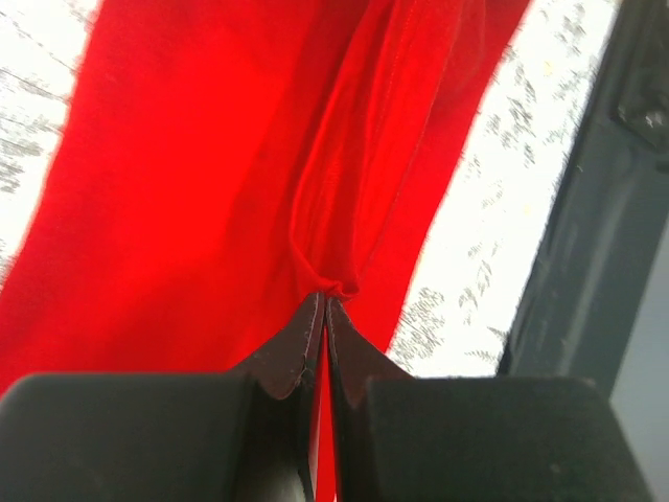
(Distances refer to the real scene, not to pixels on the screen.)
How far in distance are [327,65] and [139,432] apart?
0.674 feet

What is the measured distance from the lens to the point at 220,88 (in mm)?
192

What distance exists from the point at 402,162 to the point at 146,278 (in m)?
0.135

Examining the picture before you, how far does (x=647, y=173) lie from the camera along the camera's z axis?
0.331 metres

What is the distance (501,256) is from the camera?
27.9 centimetres

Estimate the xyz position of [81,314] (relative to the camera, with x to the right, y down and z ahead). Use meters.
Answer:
(-0.109, 0.026, 0.181)

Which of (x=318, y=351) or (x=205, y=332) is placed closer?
(x=318, y=351)

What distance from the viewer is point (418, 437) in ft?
0.099

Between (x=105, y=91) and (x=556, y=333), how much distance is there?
12.96 inches

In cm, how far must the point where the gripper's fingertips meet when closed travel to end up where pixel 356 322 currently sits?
8.8

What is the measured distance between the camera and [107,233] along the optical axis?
18.1cm

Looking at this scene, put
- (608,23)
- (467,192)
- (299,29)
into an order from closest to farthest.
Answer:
1. (299,29)
2. (467,192)
3. (608,23)

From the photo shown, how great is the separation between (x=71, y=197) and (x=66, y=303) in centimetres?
4.7

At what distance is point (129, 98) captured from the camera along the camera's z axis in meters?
0.182

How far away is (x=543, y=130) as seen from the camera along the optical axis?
0.925 feet

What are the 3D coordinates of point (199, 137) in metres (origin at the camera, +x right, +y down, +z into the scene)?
(-0.059, -0.055, 0.191)

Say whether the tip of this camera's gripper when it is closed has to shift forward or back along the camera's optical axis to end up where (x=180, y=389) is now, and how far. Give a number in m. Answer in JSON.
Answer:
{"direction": "back", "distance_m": 0.117}

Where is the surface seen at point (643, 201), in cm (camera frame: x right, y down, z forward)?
(26.0, -4.4, 33.3)

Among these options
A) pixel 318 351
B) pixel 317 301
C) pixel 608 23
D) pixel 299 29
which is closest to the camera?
pixel 318 351

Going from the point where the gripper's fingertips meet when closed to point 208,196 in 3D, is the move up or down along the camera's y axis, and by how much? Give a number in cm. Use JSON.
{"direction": "up", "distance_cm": 4.6}

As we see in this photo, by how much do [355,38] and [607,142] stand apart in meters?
0.229

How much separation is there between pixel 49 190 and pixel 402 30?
175mm

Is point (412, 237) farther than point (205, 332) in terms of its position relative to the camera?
Yes

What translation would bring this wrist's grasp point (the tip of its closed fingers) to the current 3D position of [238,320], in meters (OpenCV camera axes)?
(-0.042, 0.014, 0.053)

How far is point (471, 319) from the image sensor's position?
0.275 m

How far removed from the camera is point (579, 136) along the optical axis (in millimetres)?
297

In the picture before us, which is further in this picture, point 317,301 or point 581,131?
point 581,131
